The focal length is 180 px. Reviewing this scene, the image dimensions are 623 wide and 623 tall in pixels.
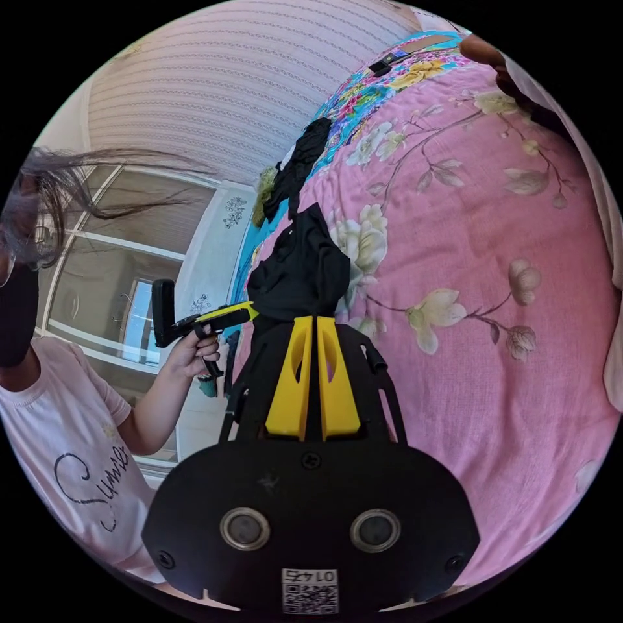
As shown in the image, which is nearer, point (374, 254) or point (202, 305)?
point (374, 254)

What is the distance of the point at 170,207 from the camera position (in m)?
1.404

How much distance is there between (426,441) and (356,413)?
13.8cm

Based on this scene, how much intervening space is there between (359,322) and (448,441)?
0.602ft

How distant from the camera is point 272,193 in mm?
916

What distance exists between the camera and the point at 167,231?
1.384m

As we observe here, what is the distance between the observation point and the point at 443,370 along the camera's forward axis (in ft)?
0.436

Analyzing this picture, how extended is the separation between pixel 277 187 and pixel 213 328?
3.244ft

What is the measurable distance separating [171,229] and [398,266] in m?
2.146

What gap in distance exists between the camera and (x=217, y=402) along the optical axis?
1.468m

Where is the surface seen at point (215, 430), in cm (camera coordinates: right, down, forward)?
(-94.2, 107.1, 141.1)

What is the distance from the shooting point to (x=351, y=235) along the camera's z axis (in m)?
0.309

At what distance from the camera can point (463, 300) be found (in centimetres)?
13.2

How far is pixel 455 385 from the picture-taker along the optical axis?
0.121 metres

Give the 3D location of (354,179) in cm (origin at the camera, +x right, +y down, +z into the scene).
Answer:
(8.9, -29.6, 31.4)

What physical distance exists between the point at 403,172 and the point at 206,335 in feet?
1.391

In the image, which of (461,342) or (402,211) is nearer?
(461,342)

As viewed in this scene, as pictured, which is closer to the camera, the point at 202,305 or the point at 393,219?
the point at 393,219

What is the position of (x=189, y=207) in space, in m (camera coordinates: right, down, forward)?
(-1.350, -1.219, 1.504)

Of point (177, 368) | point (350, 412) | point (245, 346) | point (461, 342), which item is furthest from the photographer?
point (245, 346)

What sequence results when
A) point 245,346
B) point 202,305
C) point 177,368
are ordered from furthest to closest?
point 202,305 → point 245,346 → point 177,368

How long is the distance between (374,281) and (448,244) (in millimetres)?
108

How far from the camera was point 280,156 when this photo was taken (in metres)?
1.370
